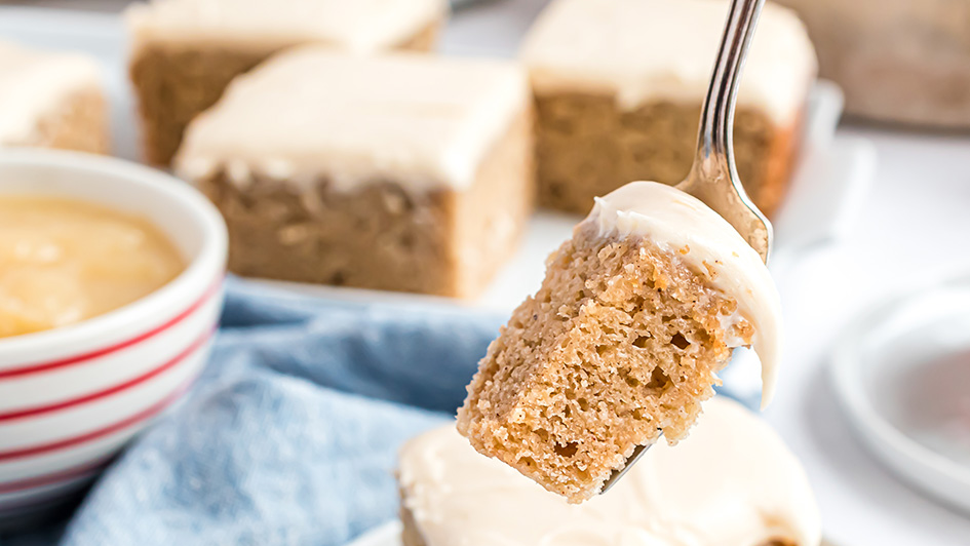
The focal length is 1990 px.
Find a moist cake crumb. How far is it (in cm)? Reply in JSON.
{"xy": [621, 340], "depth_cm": 26.5}
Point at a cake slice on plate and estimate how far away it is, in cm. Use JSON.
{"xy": [370, 168], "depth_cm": 43.7}
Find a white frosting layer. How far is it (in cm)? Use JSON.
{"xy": [603, 538], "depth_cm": 29.4}
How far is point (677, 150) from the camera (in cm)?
49.9
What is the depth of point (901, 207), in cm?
53.4
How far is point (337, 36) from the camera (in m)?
0.507
